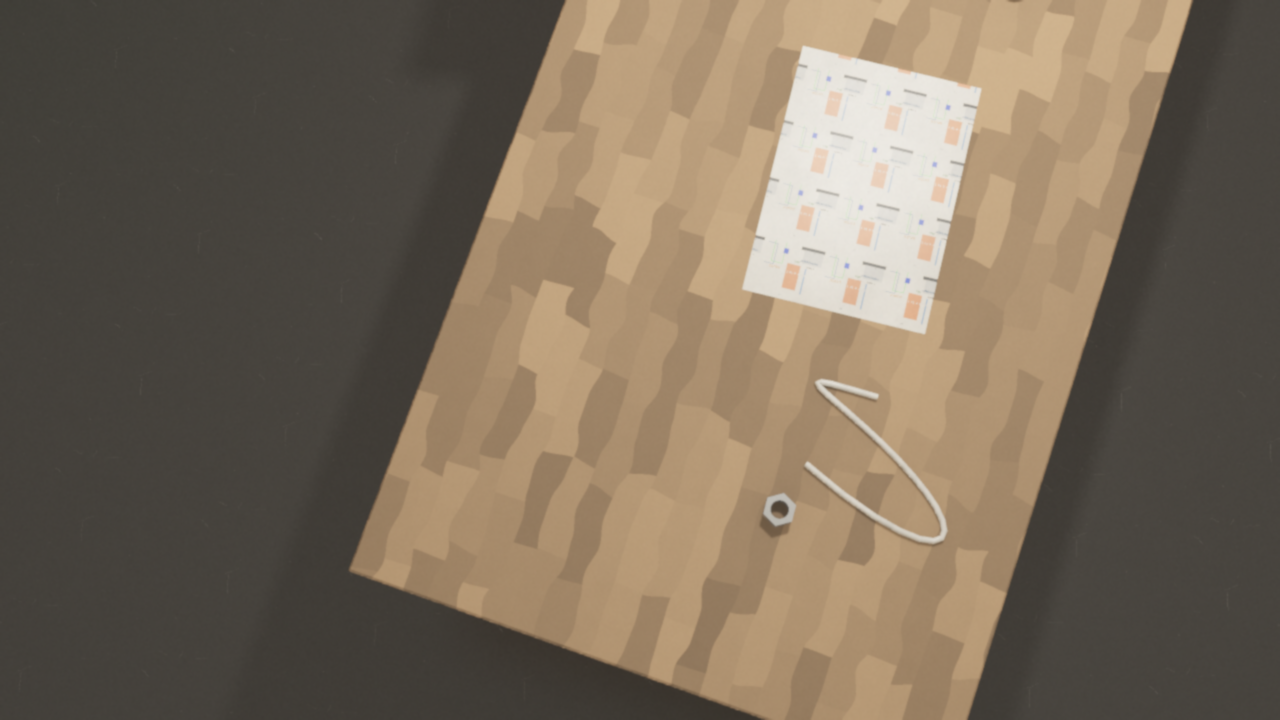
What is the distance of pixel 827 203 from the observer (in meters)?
2.21

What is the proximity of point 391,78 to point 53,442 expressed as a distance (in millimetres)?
727

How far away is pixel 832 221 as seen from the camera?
2207 millimetres

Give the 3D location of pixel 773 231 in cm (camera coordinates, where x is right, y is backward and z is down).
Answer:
(15.1, -220.5, -14.5)

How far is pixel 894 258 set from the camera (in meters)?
2.20

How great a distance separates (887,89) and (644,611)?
0.66m

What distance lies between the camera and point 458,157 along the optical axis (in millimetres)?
2897

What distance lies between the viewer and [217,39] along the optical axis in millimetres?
2934

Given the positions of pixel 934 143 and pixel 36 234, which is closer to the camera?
pixel 934 143

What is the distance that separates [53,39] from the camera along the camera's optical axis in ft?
9.62

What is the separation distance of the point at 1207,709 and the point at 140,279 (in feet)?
5.42

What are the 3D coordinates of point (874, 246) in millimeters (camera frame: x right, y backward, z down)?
(265, -2201, -128)

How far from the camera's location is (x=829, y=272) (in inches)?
86.43

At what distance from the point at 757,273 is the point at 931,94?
0.959 ft

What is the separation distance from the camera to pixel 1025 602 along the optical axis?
2.77 meters

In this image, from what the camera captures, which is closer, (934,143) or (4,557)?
(934,143)

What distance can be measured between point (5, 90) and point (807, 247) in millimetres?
1373

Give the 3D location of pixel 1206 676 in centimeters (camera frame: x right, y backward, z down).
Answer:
(79.8, -274.8, 44.6)

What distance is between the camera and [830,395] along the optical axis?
2.16 metres

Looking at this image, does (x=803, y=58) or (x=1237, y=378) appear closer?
(x=803, y=58)

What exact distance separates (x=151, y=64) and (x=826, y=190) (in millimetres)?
1209
